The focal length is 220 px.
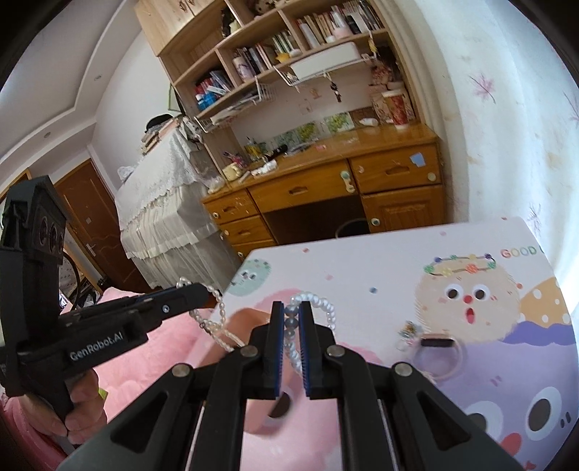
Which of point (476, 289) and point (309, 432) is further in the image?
point (476, 289)

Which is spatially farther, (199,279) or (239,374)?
(199,279)

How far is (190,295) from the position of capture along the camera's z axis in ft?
0.486

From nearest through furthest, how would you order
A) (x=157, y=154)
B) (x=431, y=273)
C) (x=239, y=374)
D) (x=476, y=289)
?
(x=239, y=374)
(x=476, y=289)
(x=431, y=273)
(x=157, y=154)

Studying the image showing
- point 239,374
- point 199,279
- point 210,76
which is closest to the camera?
point 239,374

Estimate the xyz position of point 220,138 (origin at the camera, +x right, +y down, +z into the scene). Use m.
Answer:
(-0.459, -0.732, 1.282)

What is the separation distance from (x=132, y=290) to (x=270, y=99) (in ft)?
10.439

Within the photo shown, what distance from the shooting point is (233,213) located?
3.771ft

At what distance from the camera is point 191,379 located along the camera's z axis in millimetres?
63

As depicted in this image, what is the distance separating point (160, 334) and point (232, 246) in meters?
0.838

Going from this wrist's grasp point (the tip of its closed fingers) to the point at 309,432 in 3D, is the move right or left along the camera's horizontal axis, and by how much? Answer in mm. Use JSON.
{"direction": "right", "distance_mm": 22}

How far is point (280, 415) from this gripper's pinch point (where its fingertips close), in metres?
0.205

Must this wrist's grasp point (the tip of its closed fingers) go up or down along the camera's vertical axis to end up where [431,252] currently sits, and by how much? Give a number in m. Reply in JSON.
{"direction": "up", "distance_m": 0.031}

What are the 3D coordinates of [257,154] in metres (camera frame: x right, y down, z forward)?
(-0.217, -0.635, 1.369)

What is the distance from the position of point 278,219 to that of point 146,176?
1137 mm

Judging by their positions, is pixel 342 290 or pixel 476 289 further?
pixel 342 290

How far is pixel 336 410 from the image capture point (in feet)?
0.687

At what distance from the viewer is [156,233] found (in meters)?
1.411

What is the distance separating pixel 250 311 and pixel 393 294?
230 millimetres

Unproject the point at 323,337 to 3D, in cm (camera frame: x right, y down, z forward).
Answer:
(1.5, 3.9, 9.3)

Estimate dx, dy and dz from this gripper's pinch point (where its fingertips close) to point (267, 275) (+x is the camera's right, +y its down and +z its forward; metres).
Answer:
(-0.051, 0.021, 0.354)

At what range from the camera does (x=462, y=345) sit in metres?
0.192

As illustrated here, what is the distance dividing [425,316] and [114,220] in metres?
3.659

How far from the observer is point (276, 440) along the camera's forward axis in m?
0.200

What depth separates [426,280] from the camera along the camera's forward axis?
0.293m

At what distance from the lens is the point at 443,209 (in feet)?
2.330

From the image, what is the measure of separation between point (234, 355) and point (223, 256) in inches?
54.59
